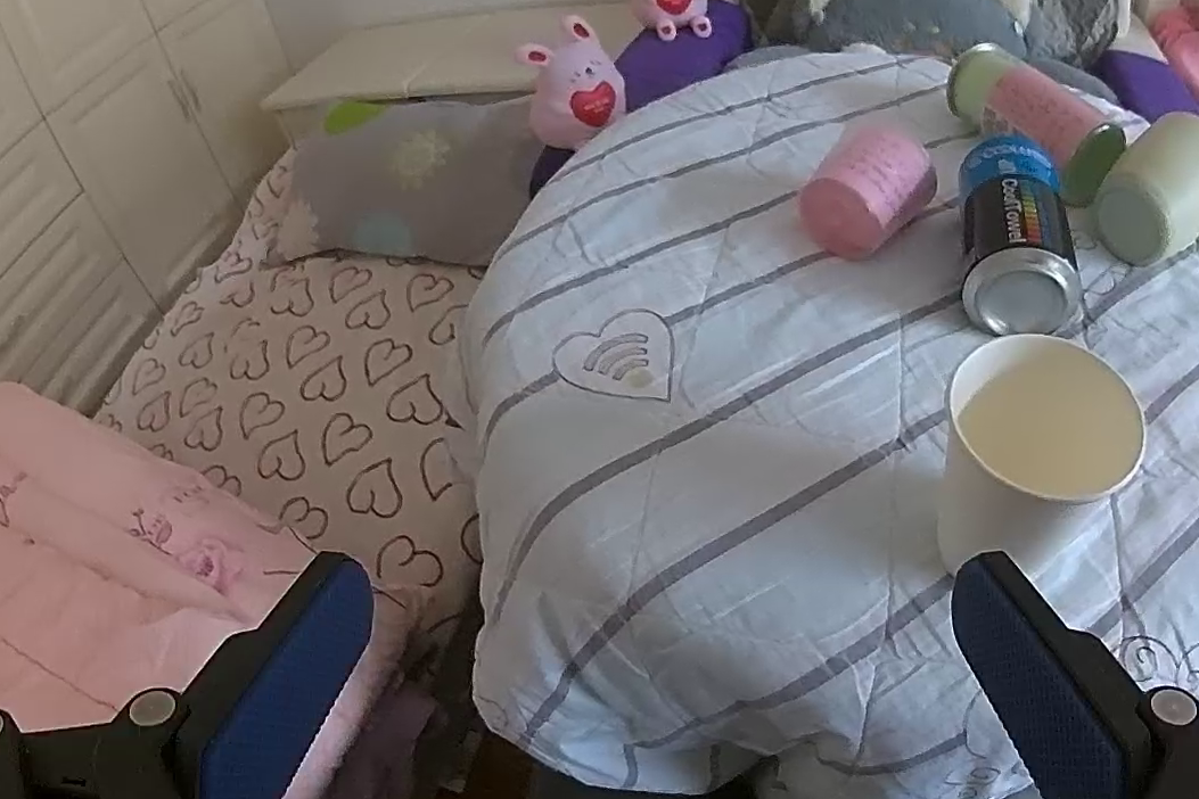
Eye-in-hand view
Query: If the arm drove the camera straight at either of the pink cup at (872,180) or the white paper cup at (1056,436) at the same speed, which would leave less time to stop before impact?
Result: the white paper cup
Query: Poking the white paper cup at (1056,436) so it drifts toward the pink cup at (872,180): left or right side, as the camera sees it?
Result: right
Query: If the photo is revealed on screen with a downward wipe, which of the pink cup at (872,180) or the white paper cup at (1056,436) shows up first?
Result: the pink cup
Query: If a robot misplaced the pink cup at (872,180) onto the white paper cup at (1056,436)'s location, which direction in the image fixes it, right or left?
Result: left
